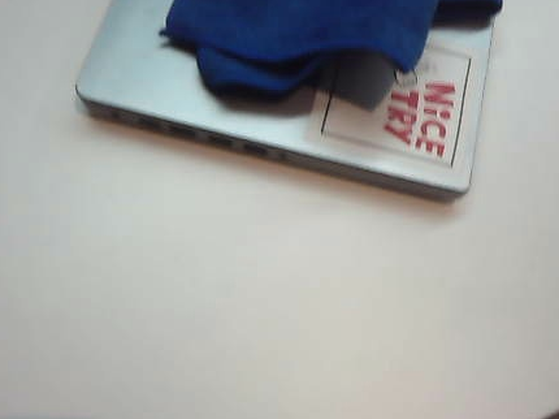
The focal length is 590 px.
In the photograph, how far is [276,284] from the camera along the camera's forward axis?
319mm

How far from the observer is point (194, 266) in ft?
1.05

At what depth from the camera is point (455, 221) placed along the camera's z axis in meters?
0.34

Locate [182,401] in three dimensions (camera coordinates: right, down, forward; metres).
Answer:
(-0.048, 0.096, 0.295)

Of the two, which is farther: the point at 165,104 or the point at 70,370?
the point at 165,104

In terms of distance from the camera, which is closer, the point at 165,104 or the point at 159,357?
the point at 159,357

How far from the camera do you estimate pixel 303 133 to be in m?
0.33

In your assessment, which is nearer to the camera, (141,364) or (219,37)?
(141,364)

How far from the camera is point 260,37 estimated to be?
33.8 centimetres

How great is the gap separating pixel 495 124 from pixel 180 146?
0.19m

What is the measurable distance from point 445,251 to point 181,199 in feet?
0.50

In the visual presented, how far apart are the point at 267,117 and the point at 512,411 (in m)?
0.20

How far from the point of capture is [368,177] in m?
0.34

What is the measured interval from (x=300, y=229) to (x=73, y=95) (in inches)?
6.21

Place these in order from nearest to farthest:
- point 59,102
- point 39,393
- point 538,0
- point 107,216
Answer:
point 39,393
point 107,216
point 59,102
point 538,0

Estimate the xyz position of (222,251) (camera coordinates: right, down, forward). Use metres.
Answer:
(-0.031, 0.023, 0.324)

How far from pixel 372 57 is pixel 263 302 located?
160 mm

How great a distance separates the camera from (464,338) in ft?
1.03

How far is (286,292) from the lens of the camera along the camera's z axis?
1.043ft

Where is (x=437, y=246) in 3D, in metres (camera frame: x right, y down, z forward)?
(0.090, 0.021, 0.333)

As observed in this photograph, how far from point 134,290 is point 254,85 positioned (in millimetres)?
127

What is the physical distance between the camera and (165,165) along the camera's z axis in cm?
34.2

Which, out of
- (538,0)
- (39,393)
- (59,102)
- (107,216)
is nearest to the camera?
(39,393)
